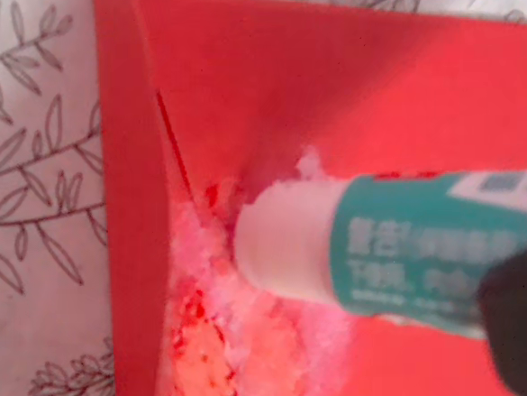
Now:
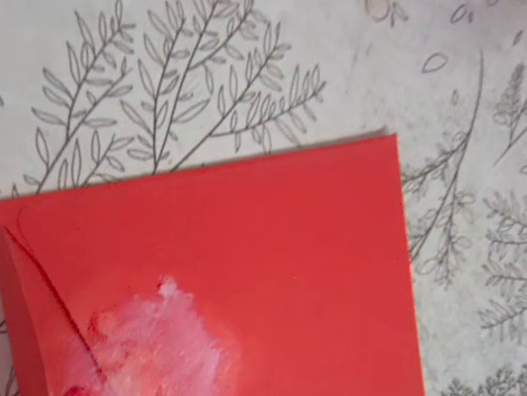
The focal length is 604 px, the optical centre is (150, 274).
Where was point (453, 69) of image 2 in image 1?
out of view
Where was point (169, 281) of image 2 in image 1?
moved
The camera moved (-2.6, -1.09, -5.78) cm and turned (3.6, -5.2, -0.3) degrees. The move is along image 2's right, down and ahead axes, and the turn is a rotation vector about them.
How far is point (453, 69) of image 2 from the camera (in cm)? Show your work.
Same point in image 1: out of view, so can't triangulate
Depth: about 15.9 cm
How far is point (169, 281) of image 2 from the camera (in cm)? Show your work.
Same point in image 1: it moved, so can't triangulate
Depth: about 13.3 cm
